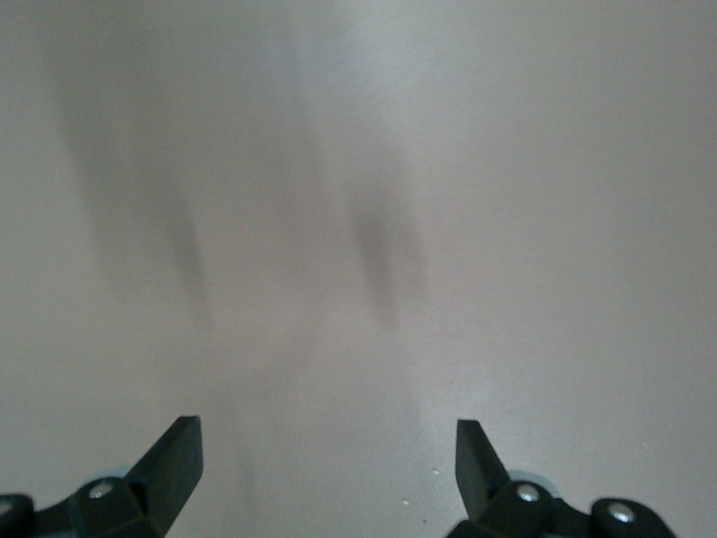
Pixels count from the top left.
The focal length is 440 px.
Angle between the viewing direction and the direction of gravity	6 degrees
